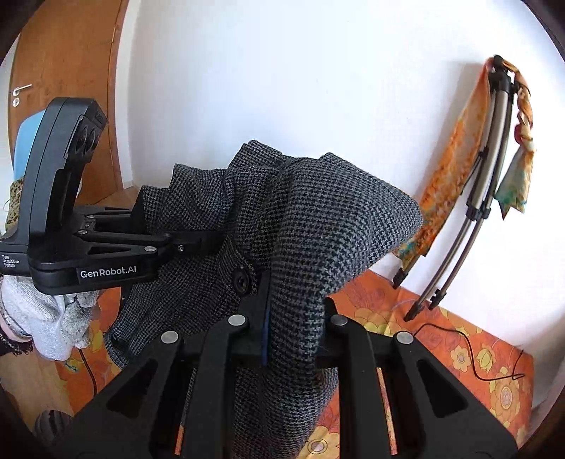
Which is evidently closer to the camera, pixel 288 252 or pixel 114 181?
pixel 288 252

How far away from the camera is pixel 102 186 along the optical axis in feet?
3.974

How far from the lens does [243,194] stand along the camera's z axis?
155mm

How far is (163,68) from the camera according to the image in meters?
0.666

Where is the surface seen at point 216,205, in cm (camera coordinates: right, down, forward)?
(-5.1, -1.3, 15.9)

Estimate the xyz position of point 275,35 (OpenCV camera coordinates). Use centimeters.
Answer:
(-2.0, -44.1, 37.0)

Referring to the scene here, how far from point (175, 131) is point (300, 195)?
88.1cm

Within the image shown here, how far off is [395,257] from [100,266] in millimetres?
490

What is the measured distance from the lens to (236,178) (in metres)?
0.159

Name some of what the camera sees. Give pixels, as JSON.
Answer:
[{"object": "wooden door", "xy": [67, 71]}, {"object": "folded tripod", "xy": [472, 198]}, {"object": "pale knitted glove", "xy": [49, 317]}, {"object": "thin black cable", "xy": [472, 357]}]

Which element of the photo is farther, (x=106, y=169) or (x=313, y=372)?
(x=106, y=169)

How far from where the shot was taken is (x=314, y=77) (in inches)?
14.89

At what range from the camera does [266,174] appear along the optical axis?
0.486ft

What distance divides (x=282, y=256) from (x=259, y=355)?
0.042m

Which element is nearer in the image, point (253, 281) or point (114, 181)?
point (253, 281)

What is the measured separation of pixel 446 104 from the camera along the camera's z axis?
255 millimetres

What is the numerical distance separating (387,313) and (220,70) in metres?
0.753

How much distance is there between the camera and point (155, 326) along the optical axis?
0.121 meters
